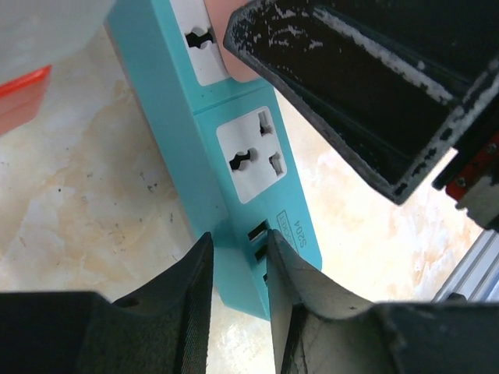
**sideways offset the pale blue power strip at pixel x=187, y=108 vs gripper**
21 millimeters left

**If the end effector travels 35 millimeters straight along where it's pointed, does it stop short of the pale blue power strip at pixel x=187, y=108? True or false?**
false

